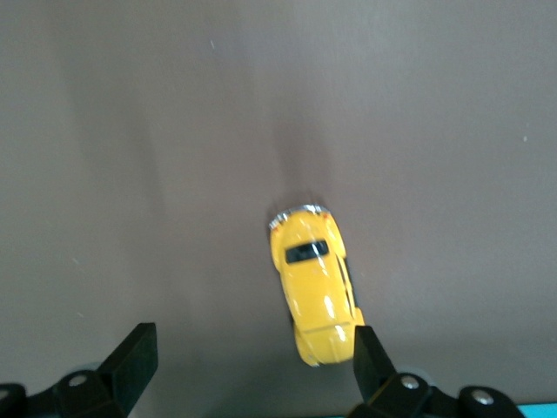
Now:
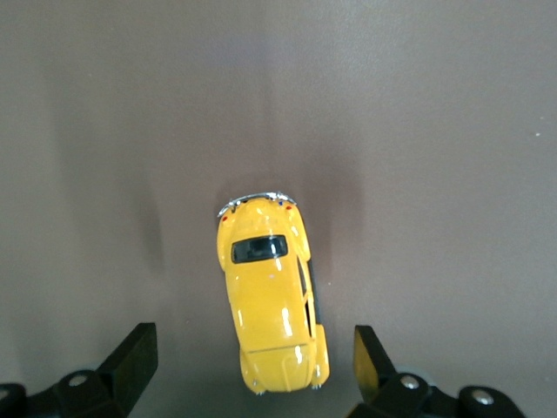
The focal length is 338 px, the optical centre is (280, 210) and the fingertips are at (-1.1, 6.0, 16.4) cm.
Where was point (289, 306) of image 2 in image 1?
[331, 295]
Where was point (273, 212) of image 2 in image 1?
[313, 221]
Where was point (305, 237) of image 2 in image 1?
[340, 239]
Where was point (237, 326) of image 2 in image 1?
[293, 313]
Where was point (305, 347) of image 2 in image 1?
[348, 325]
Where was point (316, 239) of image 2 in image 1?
[349, 240]
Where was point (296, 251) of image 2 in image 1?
[335, 250]
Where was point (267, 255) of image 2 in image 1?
[311, 255]
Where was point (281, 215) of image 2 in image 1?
[320, 223]
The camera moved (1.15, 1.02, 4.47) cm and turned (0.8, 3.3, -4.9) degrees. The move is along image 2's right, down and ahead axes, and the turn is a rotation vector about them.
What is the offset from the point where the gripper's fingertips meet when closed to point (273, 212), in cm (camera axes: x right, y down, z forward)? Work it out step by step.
Same point in image 1: (313, 221)
Lens distortion: small
Corrected for the turn = (313, 221) rotated by (-0.8, -3.3, 4.9) degrees = (292, 228)
Parallax in x = 292 − 273 = 19 px
Pixels from centre = 292 − 280 = 12 px
Depth = (focal length × move right − pixels from centre × move ahead) ÷ parallax = (338 × 1.15 − 12 × 4.47) ÷ 19 = (388.7 − 53.64) ÷ 19 = 335.06 ÷ 19 = 17.6 cm
Right of the camera = (x − centre x) × depth ÷ focal length = (273 − 280) × 17.6 ÷ 338 = -0.4 cm
Down from the camera = (y − centre y) × depth ÷ focal length = (212 − 210) × 17.6 ÷ 338 = 0.1 cm
Offset = (right, down, depth) − fingertips = (-0.4, 0.1, 17.6) − (-1.1, 6.0, 16.4) = (0.7, -5.9, 1.2) cm
Between the fingers? no
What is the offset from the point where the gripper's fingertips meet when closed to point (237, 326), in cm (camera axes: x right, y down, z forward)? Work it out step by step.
Same point in image 1: (293, 313)
Lens distortion: small
Corrected for the turn = (293, 313) rotated by (-0.8, -3.3, 4.9) degrees = (264, 318)
Parallax in x = 264 − 237 = 27 px
Pixels from centre = 264 − 280 = -16 px
Depth = (focal length × move right − pixels from centre × move ahead) ÷ parallax = (338 × 1.15 − (-16) × 4.47) ÷ 27 = (388.7 − (-71.52)) ÷ 27 = 460.22 ÷ 27 = 17.0 cm
Right of the camera = (x − centre x) × depth ÷ focal length = (237 − 280) × 17.0 ÷ 338 = -2.2 cm
Down from the camera = (y − centre y) × depth ÷ focal length = (326 − 210) × 17.0 ÷ 338 = 5.8 cm
Offset = (right, down, depth) − fingertips = (-2.2, 5.8, 17.0) − (-1.1, 6.0, 16.4) = (-1.1, -0.2, 0.6) cm
Between the fingers? maybe
